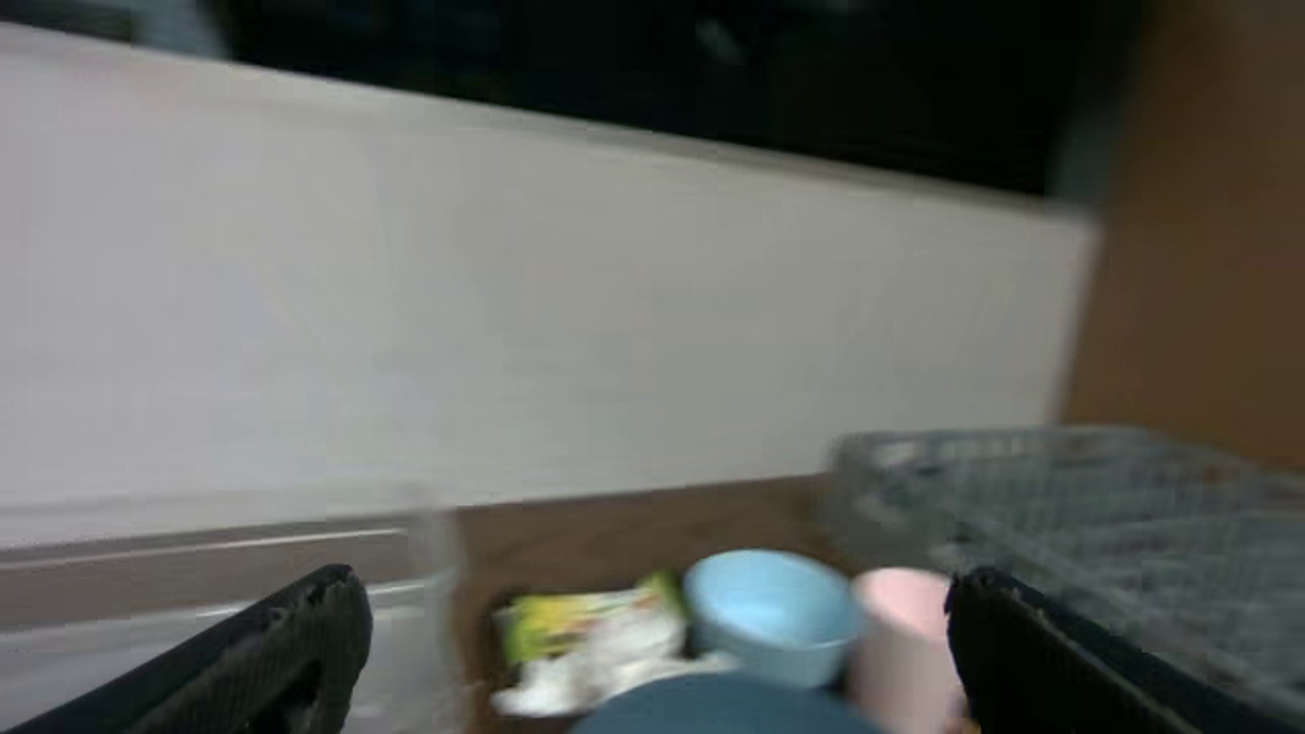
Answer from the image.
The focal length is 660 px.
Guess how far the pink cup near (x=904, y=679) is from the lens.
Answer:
38.2cm
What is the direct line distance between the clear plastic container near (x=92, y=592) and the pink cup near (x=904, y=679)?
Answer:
50.2cm
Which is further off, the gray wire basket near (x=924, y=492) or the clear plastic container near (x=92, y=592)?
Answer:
the gray wire basket
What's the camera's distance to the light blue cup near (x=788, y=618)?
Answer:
50.2cm
